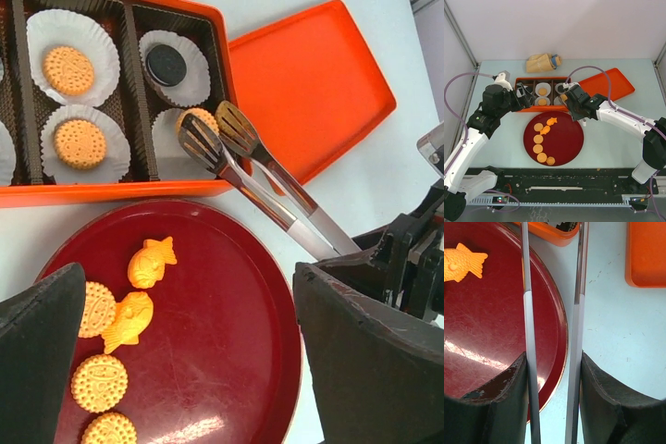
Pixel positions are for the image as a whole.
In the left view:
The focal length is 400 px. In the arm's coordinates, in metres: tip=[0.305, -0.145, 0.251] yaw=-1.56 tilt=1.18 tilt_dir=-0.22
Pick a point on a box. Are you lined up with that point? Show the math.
Box: at (48, 194)
Spot straight below the gripper: (60, 301)
Error right in the picture ≈ -0.025 m
Error up in the picture ≈ 0.082 m
Picture right, in the arm's axes = (cos(yaw), sin(yaw)) = (cos(-1.56), sin(-1.56)) = (0.011, -1.000)
Picture up, in the arm's axes = (-sin(yaw), cos(yaw)) = (1.000, 0.011)
Move = error right × picture right + error up × picture up = -0.025 × (0.011, -1.000) + 0.082 × (1.000, 0.011) = (0.082, 0.026) m
Goal = tip + move = (0.305, -0.145) + (0.082, 0.026) = (0.387, -0.119) m
Length of the move = √(0.082² + 0.026²) = 0.086 m
Lined up (within 0.02 m)? 0.086 ≥ 0.02, so no
